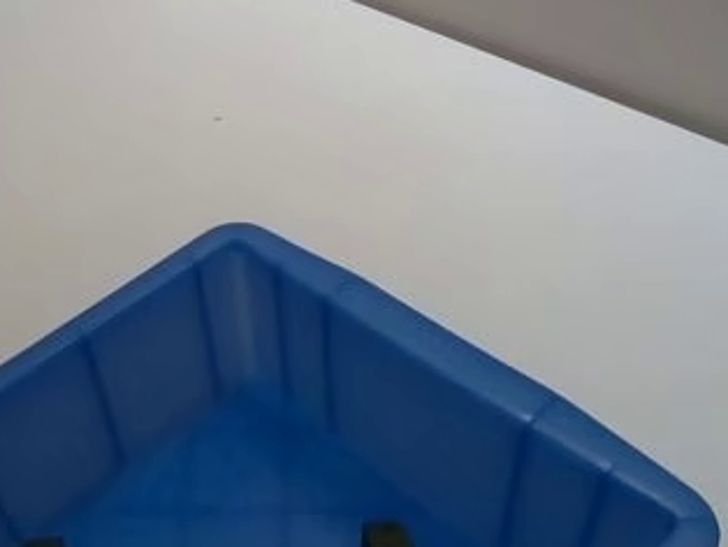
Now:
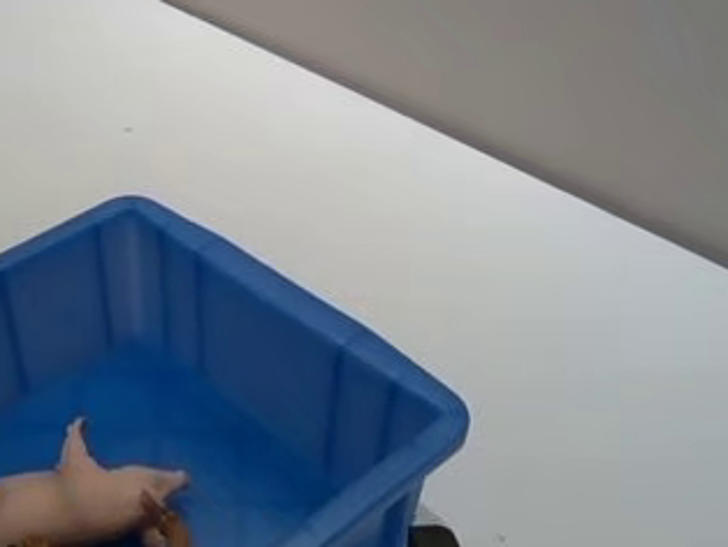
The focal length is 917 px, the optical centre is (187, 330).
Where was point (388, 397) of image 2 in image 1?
[596, 488]
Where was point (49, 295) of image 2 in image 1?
[145, 353]
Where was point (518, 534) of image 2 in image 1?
out of view
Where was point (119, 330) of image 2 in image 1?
[229, 378]
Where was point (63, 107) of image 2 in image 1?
[142, 98]
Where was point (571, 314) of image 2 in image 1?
out of view
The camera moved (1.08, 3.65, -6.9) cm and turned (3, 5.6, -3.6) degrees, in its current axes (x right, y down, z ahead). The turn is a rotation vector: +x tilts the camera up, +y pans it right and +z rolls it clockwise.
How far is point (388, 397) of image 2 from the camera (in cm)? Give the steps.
Same point in image 1: (596, 488)
Lens distortion: small
Corrected for the turn = (596, 488) rotated by (-3, -5.6, 3.6) degrees = (485, 553)
Parallax in y = 553 - 397 = 156 px
Pixels from centre = 553 - 330 = 223 px
Depth = (focal length × move down - pixels from centre × move ahead) / parallax = (917 × 3.65 - 223 × (-6.9)) / 156 = (3347.05 - (-1538.7)) / 156 = 4885.75 / 156 = 31.3 cm
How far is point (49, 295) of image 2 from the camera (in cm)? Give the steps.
Same point in image 1: (145, 353)
Lens distortion: small
Corrected for the turn = (145, 353) rotated by (-3, -5.6, 3.6) degrees = (51, 396)
Parallax in y = 396 - 295 = 101 px
Pixels from centre = 396 - 330 = 66 px
Depth = (focal length × move down - pixels from centre × move ahead) / parallax = (917 × 3.65 - 66 × (-6.9)) / 101 = (3347.05 - (-455.4)) / 101 = 3802.45 / 101 = 37.6 cm
